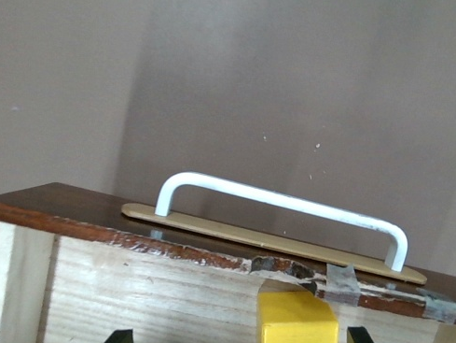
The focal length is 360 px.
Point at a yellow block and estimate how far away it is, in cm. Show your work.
Position in the image: (297, 323)
Opposite edges: (257, 341), (337, 341)
Size in the image = 337 - 257 = 80 px
Actual size ≈ 4.9 cm
Depth = focal length · actual size / size in the image = 360 · 4.9 / 80 = 22.1 cm
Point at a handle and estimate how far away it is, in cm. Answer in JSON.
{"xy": [398, 243], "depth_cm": 23.7}
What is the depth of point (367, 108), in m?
0.360
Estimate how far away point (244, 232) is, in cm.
23.6
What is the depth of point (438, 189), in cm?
38.6
